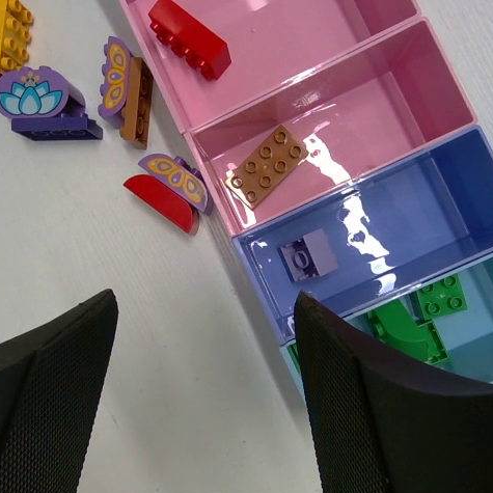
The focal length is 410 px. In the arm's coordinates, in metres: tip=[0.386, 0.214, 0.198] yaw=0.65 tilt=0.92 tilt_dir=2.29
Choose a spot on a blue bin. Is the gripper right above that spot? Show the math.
Blue bin: at (439, 210)
Going straight down, the gripper lands at: (236, 281)
Offset right in the picture ≈ 0.158 m
Offset up in the picture ≈ 0.057 m
Picture right, in the arm's axes = (cos(yaw), sin(yaw)) = (cos(0.65), sin(0.65)) = (0.796, 0.605)
Picture up, in the arm's axes = (-sin(yaw), cos(yaw)) = (-0.605, 0.796)
Move = offset right × picture right + offset up × picture up = 0.158 × (0.796, 0.605) + 0.057 × (-0.605, 0.796) = (0.091, 0.141) m
New position = tip + move = (0.386, 0.214) + (0.091, 0.141) = (0.477, 0.355) m
Distance to move = √(0.091² + 0.141²) = 0.168 m
Lined up (within 0.02 m)? 0.168 ≥ 0.02, so no
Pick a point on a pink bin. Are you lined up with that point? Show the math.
Pink bin: at (358, 80)
Going straight down, the gripper lands at: (236, 281)
Offset right in the picture ≈ 0.094 m
Offset up in the picture ≈ 0.153 m
Picture right, in the arm's axes = (cos(yaw), sin(yaw)) = (cos(0.65), sin(0.65)) = (0.796, 0.605)
Picture up, in the arm's axes = (-sin(yaw), cos(yaw)) = (-0.605, 0.796)
Move = offset right × picture right + offset up × picture up = 0.094 × (0.796, 0.605) + 0.153 × (-0.605, 0.796) = (-0.018, 0.179) m
New position = tip + move = (0.386, 0.214) + (-0.018, 0.179) = (0.368, 0.393) m
Distance to move = √((-0.018)² + 0.179²) = 0.180 m
Lined up (within 0.02 m)? 0.180 ≥ 0.02, so no
